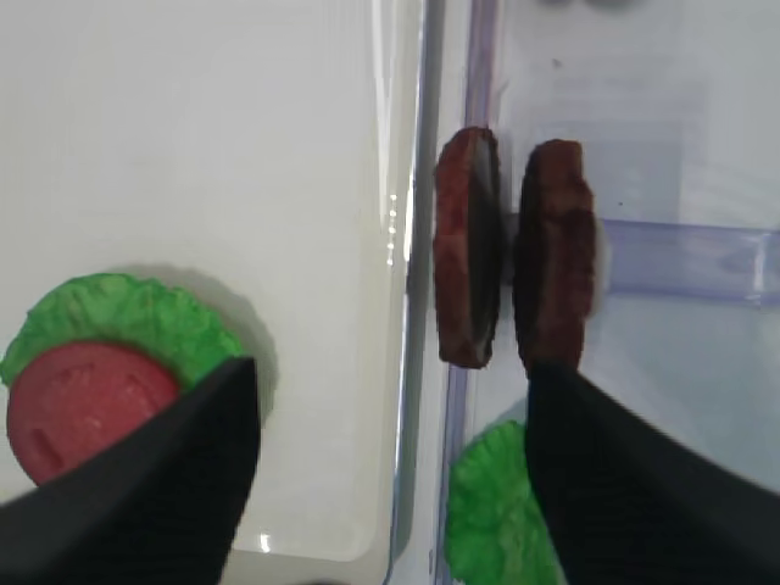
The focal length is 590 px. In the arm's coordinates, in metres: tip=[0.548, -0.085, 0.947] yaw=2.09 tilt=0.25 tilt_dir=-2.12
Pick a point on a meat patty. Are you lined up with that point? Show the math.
Meat patty: at (469, 228)
Where the gripper would land: (430, 270)
Gap right in the image ≈ 0.016 m
Gap up in the image ≈ 0.029 m
Image right, in the arm's axes = (cos(yaw), sin(yaw)) = (cos(2.09), sin(2.09)) = (-0.496, 0.868)
Image up, in the arm's axes = (-sin(yaw), cos(yaw)) = (-0.868, -0.496)
Move = gap right · image right + gap up · image up = 0.016 · (-0.496, 0.868) + 0.029 · (-0.868, -0.496) = (-0.033, 0.000) m
Goal = tip + move = (0.548, -0.085) + (-0.033, 0.000) = (0.515, -0.085) m
Length of the move = √((-0.033)² + 0.000²) = 0.033 m
Lined up (within 0.02 m)? 0.033 ≥ 0.02, so no
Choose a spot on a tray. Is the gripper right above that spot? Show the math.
Tray: at (168, 152)
Where the gripper would land: (430, 270)
Gap right in the image ≈ -0.126 m
Gap up in the image ≈ 0.055 m
Image right, in the arm's axes = (cos(yaw), sin(yaw)) = (cos(2.09), sin(2.09)) = (-0.496, 0.868)
Image up, in the arm's axes = (-sin(yaw), cos(yaw)) = (-0.868, -0.496)
Move = gap right · image right + gap up · image up = -0.126 · (-0.496, 0.868) + 0.055 · (-0.868, -0.496) = (0.015, -0.137) m
Goal = tip + move = (0.548, -0.085) + (0.015, -0.137) = (0.563, -0.222) m
Length of the move = √(0.015² + (-0.137)²) = 0.138 m
Lined up (within 0.02 m)? 0.138 ≥ 0.02, so no
